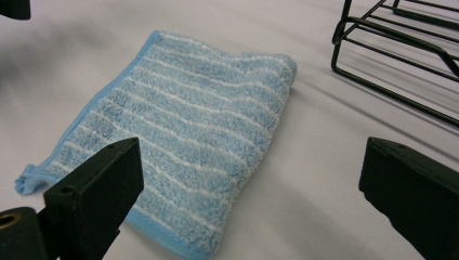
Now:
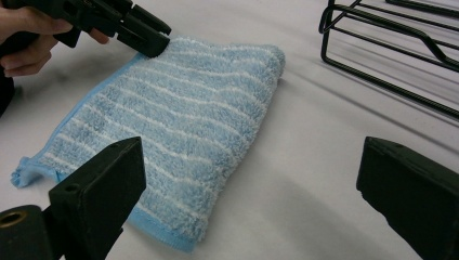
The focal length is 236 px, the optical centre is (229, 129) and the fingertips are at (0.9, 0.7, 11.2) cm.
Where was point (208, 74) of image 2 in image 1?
[221, 83]
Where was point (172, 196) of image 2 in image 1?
[187, 208]
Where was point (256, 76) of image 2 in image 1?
[270, 86]
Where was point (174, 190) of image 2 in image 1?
[189, 201]
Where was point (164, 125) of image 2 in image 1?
[175, 133]
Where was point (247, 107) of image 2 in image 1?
[261, 118]
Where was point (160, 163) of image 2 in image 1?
[173, 172]
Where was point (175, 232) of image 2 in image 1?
[193, 246]
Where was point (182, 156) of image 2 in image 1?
[195, 166]
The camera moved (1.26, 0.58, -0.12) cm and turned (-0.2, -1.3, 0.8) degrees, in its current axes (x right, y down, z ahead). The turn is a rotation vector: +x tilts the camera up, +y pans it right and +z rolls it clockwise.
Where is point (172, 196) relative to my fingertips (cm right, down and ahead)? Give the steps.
Match in image 1: (187, 208)
Lens distortion: small
Without the rotation = (187, 208) rotated by (0.2, 1.3, -0.8) degrees = (194, 207)
Disparity in x = 194 - 172 = 22 px
Pixels from centre = 194 - 229 = -35 px
Depth = (focal length * move right - pixels from centre * move ahead) / disparity = (236 * 1.26 - (-35) * (-0.12)) / 22 = (297.36 - 4.2) / 22 = 293.16 / 22 = 13.3 cm
Right of the camera = (x - centre x) * depth / focal length = (172 - 229) * 13.3 / 236 = -3.2 cm
Down from the camera = (y - centre y) * depth / focal length = (196 - 129) * 13.3 / 236 = 3.8 cm
From the fingertips = (right, down, depth) - fingertips = (-3.2, 3.8, 13.3) - (0.9, 0.7, 11.2) = (-4.1, 3.1, 2.1) cm
Would the fingertips close on that exact spot? no
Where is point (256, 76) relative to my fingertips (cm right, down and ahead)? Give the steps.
Match in image 1: (270, 86)
Lens distortion: small
Without the rotation = (270, 86) rotated by (0.2, 1.3, -0.8) degrees = (275, 84)
Disparity in x = 275 - 256 = 19 px
Pixels from centre = 275 - 229 = 46 px
Depth = (focal length * move right - pixels from centre * move ahead) / disparity = (236 * 1.26 - 46 * (-0.12)) / 19 = (297.36 - (-5.52)) / 19 = 302.88 / 19 = 15.9 cm
Right of the camera = (x - centre x) * depth / focal length = (256 - 229) * 15.9 / 236 = 1.8 cm
Down from the camera = (y - centre y) * depth / focal length = (76 - 129) * 15.9 / 236 = -3.6 cm
From the fingertips = (right, down, depth) - fingertips = (1.8, -3.6, 15.9) - (0.9, 0.7, 11.2) = (0.9, -4.3, 4.7) cm
Would the fingertips close on that exact spot? no
